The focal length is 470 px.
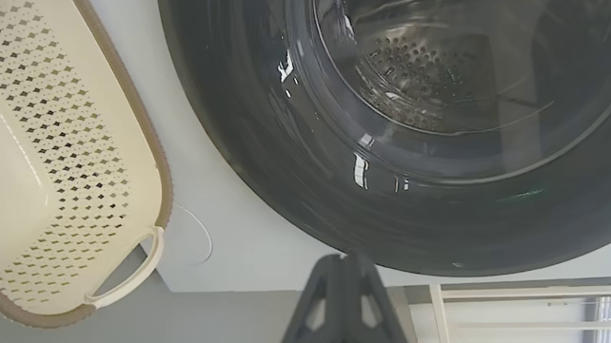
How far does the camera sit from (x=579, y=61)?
350 mm

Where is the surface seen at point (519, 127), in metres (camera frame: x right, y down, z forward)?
(0.188, -0.038, 0.395)

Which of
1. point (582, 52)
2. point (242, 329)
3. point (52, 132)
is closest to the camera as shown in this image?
point (582, 52)

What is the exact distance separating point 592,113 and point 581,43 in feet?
0.189

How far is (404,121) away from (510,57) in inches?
4.27

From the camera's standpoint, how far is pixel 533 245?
39.6 cm

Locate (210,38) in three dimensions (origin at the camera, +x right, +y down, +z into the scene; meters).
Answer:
(-0.073, -0.103, 0.375)

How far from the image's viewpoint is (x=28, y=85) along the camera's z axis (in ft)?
1.536

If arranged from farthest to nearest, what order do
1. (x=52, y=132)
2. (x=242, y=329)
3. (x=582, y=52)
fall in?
(x=242, y=329), (x=52, y=132), (x=582, y=52)

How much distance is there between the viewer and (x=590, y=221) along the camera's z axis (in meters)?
0.373

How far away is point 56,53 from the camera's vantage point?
44.5cm

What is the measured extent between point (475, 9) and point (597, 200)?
0.190 metres

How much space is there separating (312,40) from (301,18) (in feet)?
0.072

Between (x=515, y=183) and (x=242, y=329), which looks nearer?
(x=515, y=183)

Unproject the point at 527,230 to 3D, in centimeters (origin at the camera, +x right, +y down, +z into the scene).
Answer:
(19.7, 5.3, 39.5)

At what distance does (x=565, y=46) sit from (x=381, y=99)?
0.528 ft

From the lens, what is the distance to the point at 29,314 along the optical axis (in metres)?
0.334

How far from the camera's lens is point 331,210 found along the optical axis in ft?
1.407

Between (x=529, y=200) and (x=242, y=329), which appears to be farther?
(x=242, y=329)

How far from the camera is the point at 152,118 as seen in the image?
0.478 meters

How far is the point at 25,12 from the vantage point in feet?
1.368

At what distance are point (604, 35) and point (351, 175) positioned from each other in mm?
235

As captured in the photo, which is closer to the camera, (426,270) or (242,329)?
(426,270)
